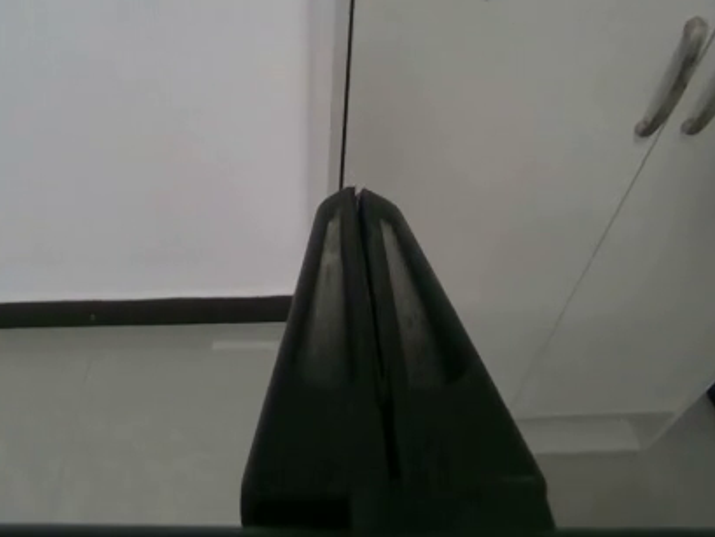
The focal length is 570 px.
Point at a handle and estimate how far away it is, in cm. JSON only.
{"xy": [694, 32], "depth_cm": 34.1}
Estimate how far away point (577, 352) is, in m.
0.62
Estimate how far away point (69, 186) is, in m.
0.74
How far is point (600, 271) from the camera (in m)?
0.52
